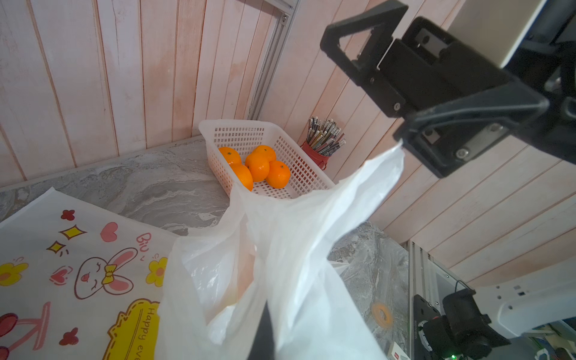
Query: Need depth of the point at column 76, row 291 from the camera.
Result: 26.7cm
Query: Tell me how far into the scene the point at column 43, row 37 sits, measured from the camera.
Result: 28.3cm
Query: How far is the point at column 226, row 35 to the point at column 247, row 134?
Result: 23.6cm
Query: What is the range offset of the point at column 129, row 200 behind the point at column 51, row 302?
Result: 13.2cm
Query: Work out how far the point at column 51, row 302 is from the point at column 76, row 291.
Result: 2.2cm
Query: Range to the point at column 247, row 134?
Result: 57.2cm
Query: Of the two, the point at column 226, row 35 and the point at column 166, row 67, which is closest to the camera?
Result: the point at column 166, row 67
